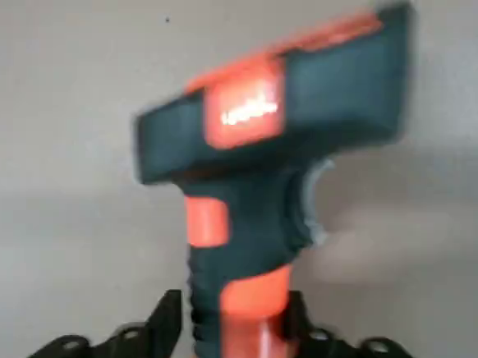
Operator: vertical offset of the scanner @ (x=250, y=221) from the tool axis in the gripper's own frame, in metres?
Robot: up 0.046
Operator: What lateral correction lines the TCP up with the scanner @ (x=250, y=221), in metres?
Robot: right 0.008
